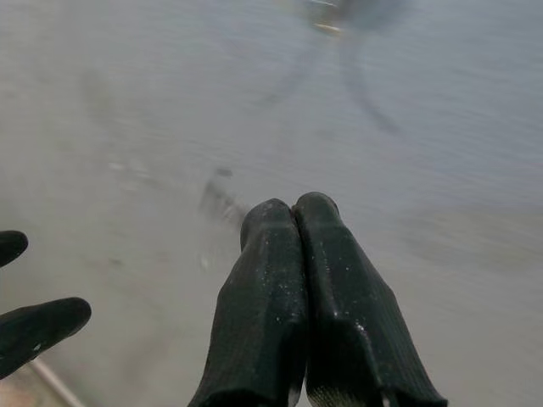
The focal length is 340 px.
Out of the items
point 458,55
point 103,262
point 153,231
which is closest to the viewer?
point 458,55

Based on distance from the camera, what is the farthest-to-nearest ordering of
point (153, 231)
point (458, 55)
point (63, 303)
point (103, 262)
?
point (103, 262) > point (153, 231) > point (63, 303) > point (458, 55)

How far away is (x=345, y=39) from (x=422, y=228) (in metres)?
0.112

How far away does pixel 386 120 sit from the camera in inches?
7.27

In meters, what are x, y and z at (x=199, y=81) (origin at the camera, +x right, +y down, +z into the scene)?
(-0.051, -0.086, 0.251)

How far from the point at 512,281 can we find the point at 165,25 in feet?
0.903

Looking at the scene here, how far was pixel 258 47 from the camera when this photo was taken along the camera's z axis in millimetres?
214

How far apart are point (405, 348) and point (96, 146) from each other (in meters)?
0.380

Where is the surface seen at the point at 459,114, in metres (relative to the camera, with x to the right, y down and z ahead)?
(0.091, -0.040, 0.164)

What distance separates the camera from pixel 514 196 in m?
0.163

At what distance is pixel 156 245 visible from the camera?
0.358 m

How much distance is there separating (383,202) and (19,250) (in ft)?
0.783

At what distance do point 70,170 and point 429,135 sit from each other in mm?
403

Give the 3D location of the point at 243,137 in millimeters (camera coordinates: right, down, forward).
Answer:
(-19, -44, 245)

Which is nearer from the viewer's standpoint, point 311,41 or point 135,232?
point 311,41

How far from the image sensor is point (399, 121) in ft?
0.594

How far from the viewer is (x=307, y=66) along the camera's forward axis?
19.9 centimetres

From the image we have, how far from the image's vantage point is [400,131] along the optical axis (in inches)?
7.17

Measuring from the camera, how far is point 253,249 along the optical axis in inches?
2.80

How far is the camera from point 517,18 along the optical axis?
0.140 meters

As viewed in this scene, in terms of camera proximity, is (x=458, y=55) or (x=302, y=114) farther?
(x=302, y=114)

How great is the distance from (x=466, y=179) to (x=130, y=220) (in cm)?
32.3

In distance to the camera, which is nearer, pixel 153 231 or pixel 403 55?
pixel 403 55
